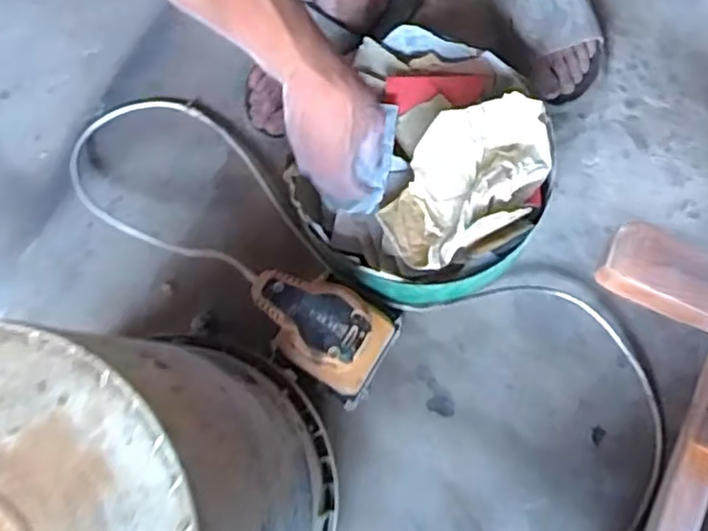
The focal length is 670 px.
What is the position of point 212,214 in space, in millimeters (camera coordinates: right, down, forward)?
(-160, -59, 760)

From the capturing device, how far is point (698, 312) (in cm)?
48.1

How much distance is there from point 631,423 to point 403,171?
339 mm

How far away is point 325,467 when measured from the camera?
2.104ft

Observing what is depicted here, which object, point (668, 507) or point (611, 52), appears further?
point (611, 52)

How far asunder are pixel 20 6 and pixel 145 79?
20.1cm

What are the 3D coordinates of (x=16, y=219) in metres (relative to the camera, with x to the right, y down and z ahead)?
(-0.380, -0.053, 0.770)

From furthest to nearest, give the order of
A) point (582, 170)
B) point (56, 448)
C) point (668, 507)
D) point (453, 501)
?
point (582, 170) > point (453, 501) > point (668, 507) > point (56, 448)

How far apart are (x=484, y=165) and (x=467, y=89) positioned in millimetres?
88

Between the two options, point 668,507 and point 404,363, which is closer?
point 668,507

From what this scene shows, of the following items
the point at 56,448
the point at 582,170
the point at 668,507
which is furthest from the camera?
the point at 582,170

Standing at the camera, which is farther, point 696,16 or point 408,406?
point 696,16

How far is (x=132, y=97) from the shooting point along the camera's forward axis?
2.628ft

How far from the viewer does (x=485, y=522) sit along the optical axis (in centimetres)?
66.0

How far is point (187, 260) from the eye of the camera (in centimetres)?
74.4

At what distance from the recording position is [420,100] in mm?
674

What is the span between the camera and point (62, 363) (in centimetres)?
36.3

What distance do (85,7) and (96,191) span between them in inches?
9.41

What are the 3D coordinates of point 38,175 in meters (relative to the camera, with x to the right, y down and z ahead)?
(-0.364, -0.105, 0.785)

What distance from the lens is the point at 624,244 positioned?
0.49 metres

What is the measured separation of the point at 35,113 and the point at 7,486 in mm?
573

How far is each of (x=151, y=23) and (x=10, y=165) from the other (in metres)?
0.23

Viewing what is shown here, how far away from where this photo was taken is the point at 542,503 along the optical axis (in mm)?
657
